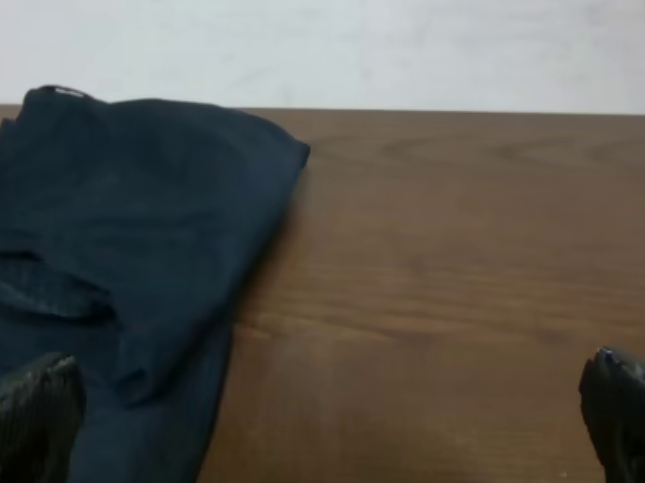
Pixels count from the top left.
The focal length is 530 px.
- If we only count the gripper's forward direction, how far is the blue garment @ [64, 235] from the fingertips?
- 17.0 centimeters
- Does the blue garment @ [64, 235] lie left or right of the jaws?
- left
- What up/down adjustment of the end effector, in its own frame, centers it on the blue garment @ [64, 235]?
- down: 7.3 centimeters
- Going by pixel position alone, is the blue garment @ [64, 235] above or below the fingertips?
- above
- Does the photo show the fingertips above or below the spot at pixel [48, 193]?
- below
